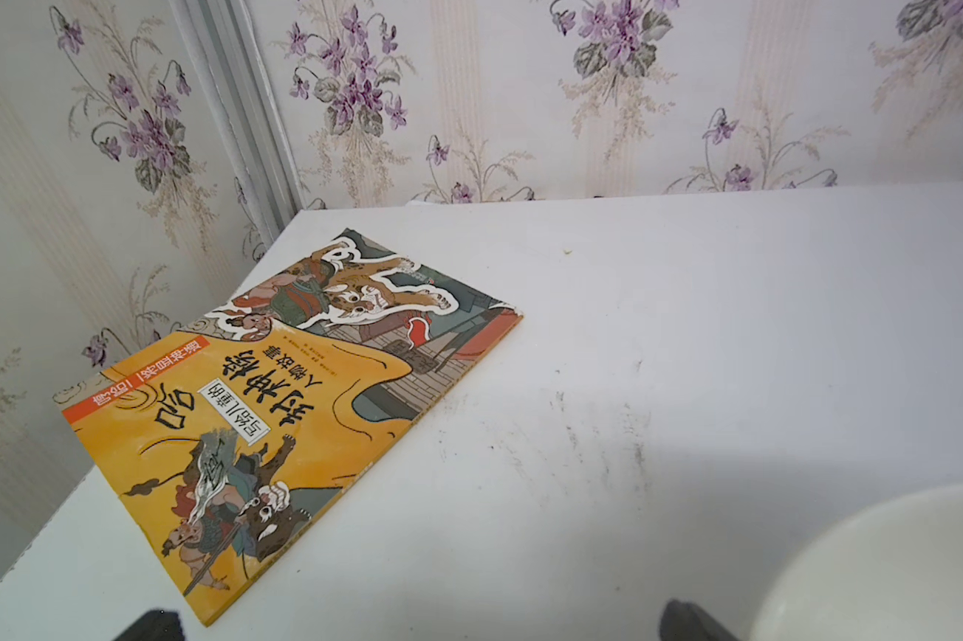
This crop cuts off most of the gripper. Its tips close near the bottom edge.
Q: how far are the fingertips from the orange picture book at (237, 423)? [centimetres] Number only. Answer: 20.7
